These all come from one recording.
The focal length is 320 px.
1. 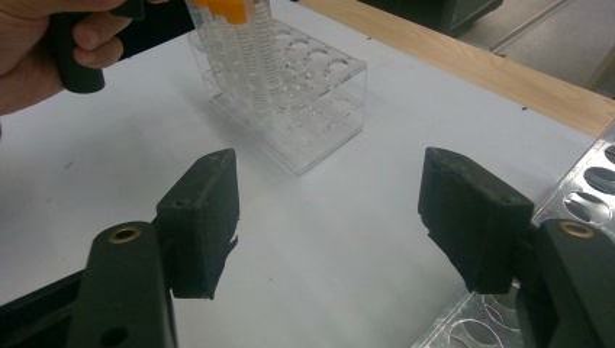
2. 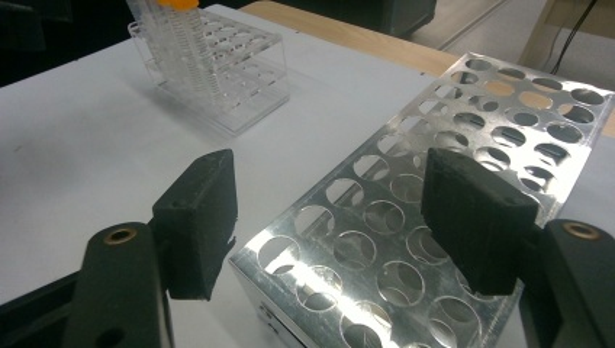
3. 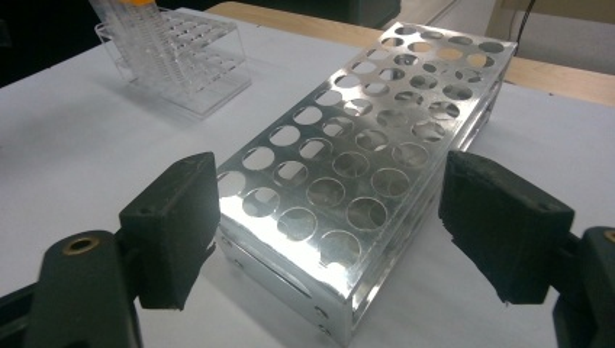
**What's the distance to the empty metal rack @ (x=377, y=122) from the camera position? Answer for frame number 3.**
The empty metal rack @ (x=377, y=122) appears at a camera distance of 19.5 centimetres.

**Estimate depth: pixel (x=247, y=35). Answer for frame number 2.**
The range from the camera to pixel (x=247, y=35) is 30.4 centimetres.

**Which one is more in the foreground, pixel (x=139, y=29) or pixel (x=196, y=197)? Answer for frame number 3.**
Of pixel (x=139, y=29) and pixel (x=196, y=197), the shallower in depth is pixel (x=196, y=197).

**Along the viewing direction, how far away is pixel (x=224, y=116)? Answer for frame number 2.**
The distance from the camera to pixel (x=224, y=116) is 31.5 centimetres.

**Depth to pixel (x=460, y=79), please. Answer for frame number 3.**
The estimated depth of pixel (x=460, y=79) from the camera is 21.7 centimetres.

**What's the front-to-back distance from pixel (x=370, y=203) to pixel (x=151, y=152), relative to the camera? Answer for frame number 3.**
The depth of pixel (x=151, y=152) exceeds that of pixel (x=370, y=203) by 15.7 centimetres.

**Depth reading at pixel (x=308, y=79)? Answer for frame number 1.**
From where the picture was taken, pixel (x=308, y=79) is about 23.9 centimetres away.

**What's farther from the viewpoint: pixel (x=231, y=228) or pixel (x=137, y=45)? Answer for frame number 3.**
Of pixel (x=231, y=228) and pixel (x=137, y=45), the one farther from the camera is pixel (x=137, y=45).

